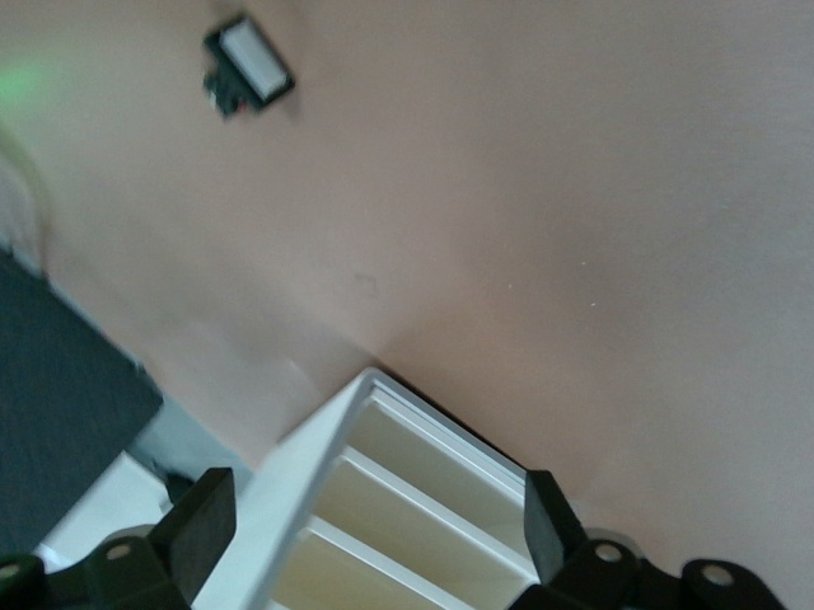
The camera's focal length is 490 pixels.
The approach depth from the fingertips to the drawer fronts @ (407, 510) is about 28.5 cm.
The end effector points straight at the drawer fronts @ (407, 510) after shifting 0.7 cm to the right and 15.1 cm down.
